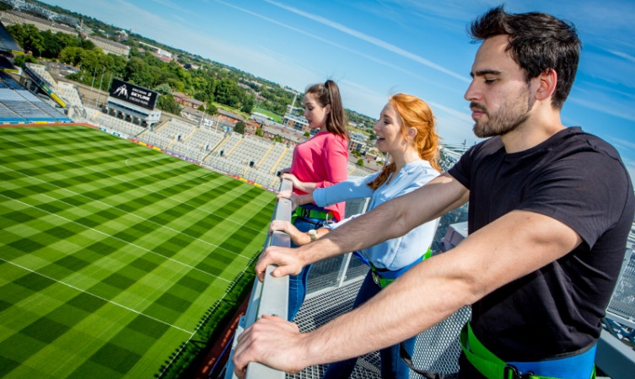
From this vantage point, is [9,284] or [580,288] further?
[9,284]

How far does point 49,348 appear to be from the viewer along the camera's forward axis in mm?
9984

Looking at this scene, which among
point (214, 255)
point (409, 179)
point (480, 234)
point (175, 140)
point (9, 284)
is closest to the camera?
point (480, 234)

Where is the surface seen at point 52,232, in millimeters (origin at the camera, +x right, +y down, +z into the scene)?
(-12065, 1940, 16016)

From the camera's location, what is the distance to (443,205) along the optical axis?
192 centimetres

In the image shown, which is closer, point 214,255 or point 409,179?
point 409,179

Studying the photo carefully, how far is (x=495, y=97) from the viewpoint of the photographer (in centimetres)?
149

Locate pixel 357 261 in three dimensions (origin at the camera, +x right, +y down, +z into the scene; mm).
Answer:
(506, 920, 4484)

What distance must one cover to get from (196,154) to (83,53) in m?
61.7

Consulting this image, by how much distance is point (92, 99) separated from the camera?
56500mm

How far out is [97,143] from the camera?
105 ft

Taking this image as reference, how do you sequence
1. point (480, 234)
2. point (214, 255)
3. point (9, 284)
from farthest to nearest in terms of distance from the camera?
point (214, 255) > point (9, 284) > point (480, 234)

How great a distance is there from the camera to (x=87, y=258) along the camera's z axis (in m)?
14.7

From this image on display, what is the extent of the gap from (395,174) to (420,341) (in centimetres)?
141

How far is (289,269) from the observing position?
4.32 ft

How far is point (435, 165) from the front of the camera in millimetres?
2900

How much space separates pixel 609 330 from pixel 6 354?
12931mm

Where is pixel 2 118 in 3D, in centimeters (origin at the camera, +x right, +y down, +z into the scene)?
(-2721, -615, 3033)

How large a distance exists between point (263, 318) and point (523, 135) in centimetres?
128

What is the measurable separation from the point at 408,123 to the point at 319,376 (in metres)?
2.12

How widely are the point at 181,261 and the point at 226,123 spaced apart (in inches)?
2535

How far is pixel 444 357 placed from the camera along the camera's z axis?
2572 millimetres

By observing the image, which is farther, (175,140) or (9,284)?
(175,140)
